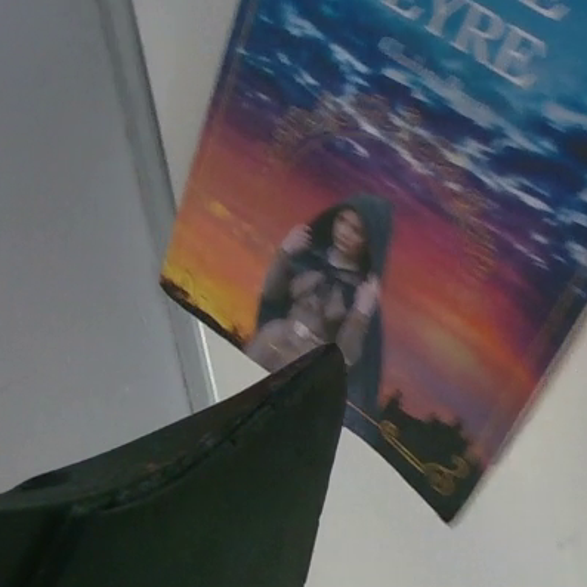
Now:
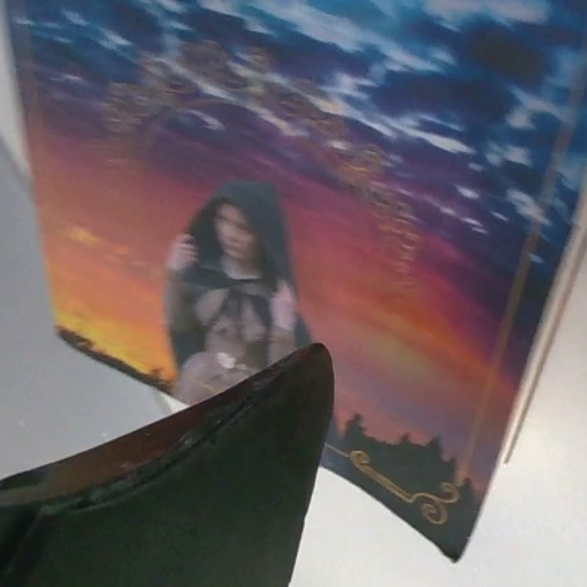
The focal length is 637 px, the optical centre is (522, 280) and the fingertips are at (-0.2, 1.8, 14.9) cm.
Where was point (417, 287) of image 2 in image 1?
[480, 298]
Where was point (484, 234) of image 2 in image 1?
[543, 268]
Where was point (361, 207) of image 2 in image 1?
[455, 233]
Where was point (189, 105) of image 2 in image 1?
[347, 135]
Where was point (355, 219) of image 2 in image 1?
[448, 240]
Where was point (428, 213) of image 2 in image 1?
[504, 246]
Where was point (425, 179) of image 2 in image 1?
[510, 222]
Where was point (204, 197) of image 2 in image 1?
[333, 201]
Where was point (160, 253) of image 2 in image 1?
[279, 235]
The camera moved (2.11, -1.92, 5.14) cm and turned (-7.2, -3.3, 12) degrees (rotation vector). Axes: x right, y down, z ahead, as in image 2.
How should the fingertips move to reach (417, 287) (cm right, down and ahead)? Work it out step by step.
In image 1: (480, 298)
Lens distortion: small
With the camera's turn undone = (480, 298) rotated by (7.2, 3.3, -12) degrees = (513, 223)
Parallax in x = 513 - 417 = 96 px
Pixels from centre = 513 - 522 = -9 px
Depth = (focal length × move right - pixels from centre × move ahead) / parallax = (637 × 2.11 - (-9) × 5.14) / 96 = (1344.07 - (-46.26)) / 96 = 1390.33 / 96 = 14.5 cm
Right of the camera = (x - centre x) × depth / focal length = (417 - 522) × 14.5 / 637 = -2.4 cm
Down from the camera = (y - centre y) × depth / focal length = (287 - 280) × 14.5 / 637 = 0.2 cm
From the fingertips = (right, down, depth) - fingertips = (-2.4, 0.2, 14.5) - (-0.2, 1.8, 14.9) = (-2.2, -1.6, -0.4) cm
Between the fingers? maybe
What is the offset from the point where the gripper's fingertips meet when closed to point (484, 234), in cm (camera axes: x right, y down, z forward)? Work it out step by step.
In image 1: (543, 268)
Lens distortion: small
With the camera's turn undone = (543, 268) rotated by (7.2, 3.3, -12) degrees = (569, 180)
Parallax in x = 569 - 484 = 85 px
Pixels from centre = 569 - 522 = 47 px
Depth = (focal length × move right - pixels from centre × move ahead) / parallax = (637 × 2.11 - 47 × 5.14) / 85 = (1344.07 - 241.58) / 85 = 1102.49 / 85 = 13.0 cm
Right of the camera = (x - centre x) × depth / focal length = (484 - 522) × 13.0 / 637 = -0.8 cm
Down from the camera = (y - centre y) × depth / focal length = (234 - 280) × 13.0 / 637 = -0.9 cm
From the fingertips = (right, down, depth) - fingertips = (-0.8, -0.9, 13.0) - (-0.2, 1.8, 14.9) = (-0.6, -2.7, -1.9) cm
Between the fingers? no
